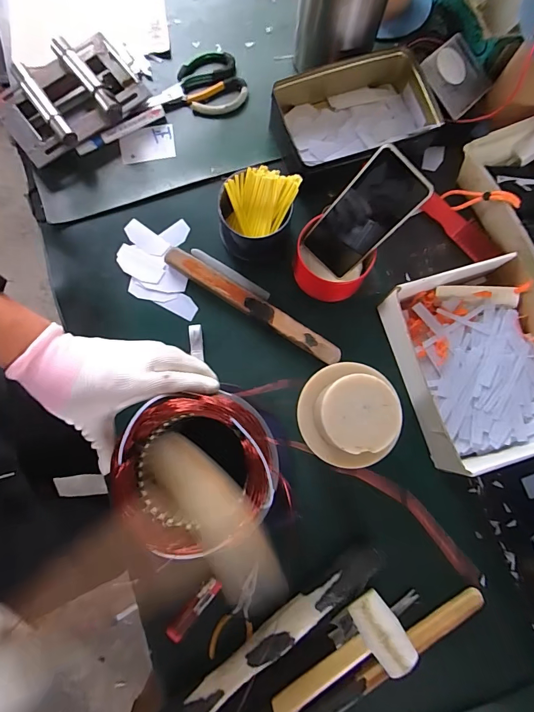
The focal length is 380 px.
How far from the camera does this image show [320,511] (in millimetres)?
473

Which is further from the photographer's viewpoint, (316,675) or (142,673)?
(142,673)

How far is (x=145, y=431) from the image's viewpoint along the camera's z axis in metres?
0.34

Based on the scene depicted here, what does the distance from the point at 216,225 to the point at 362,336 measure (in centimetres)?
27.5

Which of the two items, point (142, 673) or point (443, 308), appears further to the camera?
point (142, 673)

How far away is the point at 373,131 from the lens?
57.4 cm

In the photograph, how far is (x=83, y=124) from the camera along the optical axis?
1.804 feet

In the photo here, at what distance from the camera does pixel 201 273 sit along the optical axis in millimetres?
528

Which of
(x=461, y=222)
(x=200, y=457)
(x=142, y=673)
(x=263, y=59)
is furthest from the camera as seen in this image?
(x=142, y=673)

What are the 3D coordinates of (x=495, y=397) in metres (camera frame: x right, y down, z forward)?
(0.294, 0.053, 0.484)

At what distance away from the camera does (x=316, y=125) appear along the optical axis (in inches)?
22.50

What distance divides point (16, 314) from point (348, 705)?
0.56 metres

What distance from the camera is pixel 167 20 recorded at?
62.1 cm

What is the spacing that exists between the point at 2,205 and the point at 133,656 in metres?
1.61

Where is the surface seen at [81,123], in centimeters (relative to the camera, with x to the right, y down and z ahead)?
(-27.2, -34.0, 54.9)

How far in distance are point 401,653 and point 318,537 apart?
143mm

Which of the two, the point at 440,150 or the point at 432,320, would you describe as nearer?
the point at 432,320

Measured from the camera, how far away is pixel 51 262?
1.808 feet

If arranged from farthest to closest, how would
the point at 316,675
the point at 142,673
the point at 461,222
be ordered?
the point at 142,673 > the point at 461,222 > the point at 316,675

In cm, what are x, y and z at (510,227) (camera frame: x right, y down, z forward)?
(34.0, -17.9, 52.3)

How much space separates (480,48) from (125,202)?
58.8 centimetres

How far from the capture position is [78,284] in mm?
547

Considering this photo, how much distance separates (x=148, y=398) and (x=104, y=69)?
21.63 inches
